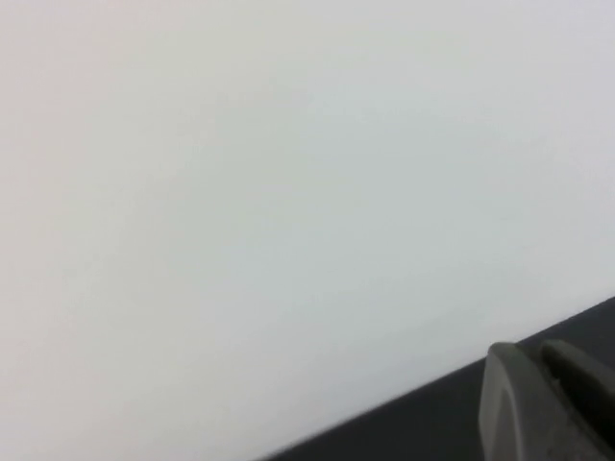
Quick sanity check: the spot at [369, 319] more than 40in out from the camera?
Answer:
Nope
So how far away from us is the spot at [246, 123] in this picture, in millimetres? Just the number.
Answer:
454
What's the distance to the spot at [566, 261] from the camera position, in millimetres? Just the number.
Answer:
681
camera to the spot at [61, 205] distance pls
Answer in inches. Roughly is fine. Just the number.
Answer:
17
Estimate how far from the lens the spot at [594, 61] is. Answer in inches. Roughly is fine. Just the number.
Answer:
22
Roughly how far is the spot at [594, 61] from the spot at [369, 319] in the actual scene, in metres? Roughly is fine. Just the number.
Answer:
0.33
